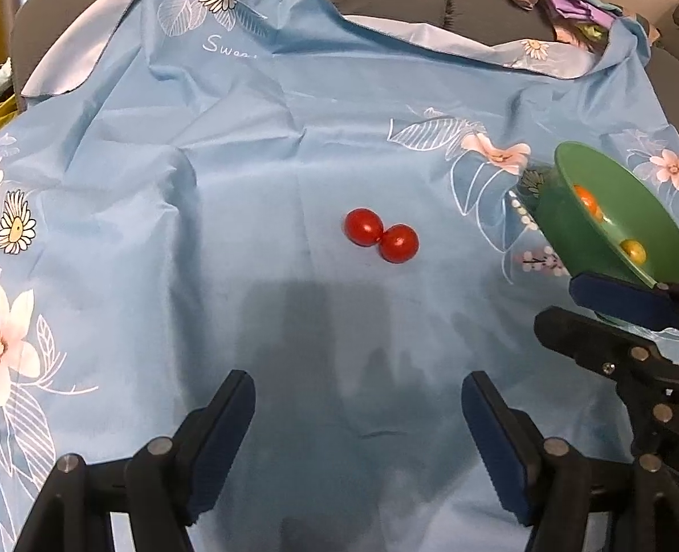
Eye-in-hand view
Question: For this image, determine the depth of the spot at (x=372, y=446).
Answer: 17.6 centimeters from the camera.

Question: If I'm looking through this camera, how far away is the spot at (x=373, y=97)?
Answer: Maybe 39.2 centimeters.

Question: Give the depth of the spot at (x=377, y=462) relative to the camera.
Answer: Roughly 16.8 centimeters.

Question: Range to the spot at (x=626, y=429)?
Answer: Roughly 17.5 centimeters from the viewpoint.

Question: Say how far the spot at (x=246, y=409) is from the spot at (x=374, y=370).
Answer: My estimate is 11.8 centimeters.

